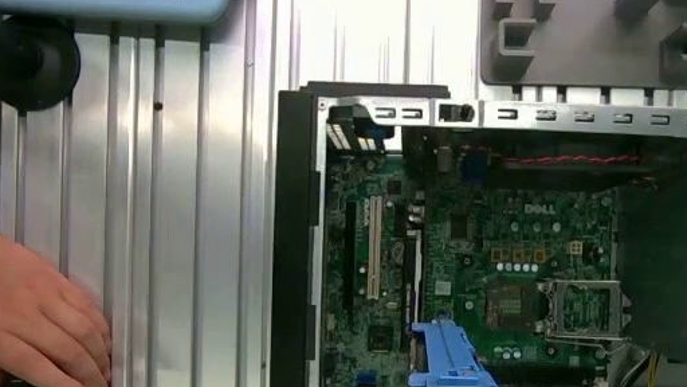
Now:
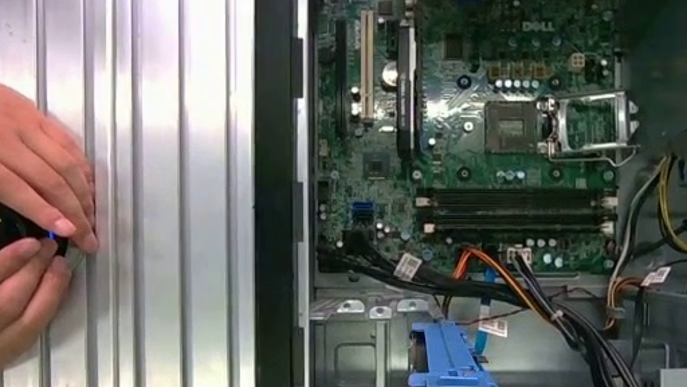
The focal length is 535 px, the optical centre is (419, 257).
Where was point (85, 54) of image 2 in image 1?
[106, 214]
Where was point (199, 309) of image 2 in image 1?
out of view
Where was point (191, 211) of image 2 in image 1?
[202, 368]
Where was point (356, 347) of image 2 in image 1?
out of view
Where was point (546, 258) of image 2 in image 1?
out of view
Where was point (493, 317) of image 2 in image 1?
out of view
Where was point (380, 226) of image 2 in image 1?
out of view
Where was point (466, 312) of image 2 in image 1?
out of view
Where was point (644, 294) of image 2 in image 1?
out of view
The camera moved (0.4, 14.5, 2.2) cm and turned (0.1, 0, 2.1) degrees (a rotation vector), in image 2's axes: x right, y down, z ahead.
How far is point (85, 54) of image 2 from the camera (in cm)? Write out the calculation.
Match in image 1: (106, 214)
Lens distortion: small
Without the rotation = (106, 214) rotated by (-0.1, 0, -2.1) degrees = (105, 226)
Disparity in y = 226 - 54 = 172 px
Pixels from centre = 226 - 257 = -31 px
Depth = (focal length * move down - pixels from centre * move ahead) / disparity = (535 * 14.5 - (-31) * 2.2) / 172 = (7757.5 - (-68.2)) / 172 = 7825.7 / 172 = 45.5 cm
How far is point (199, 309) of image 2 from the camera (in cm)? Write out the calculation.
Match in image 1: out of view, so can't triangulate
Depth ~ 44.8 cm
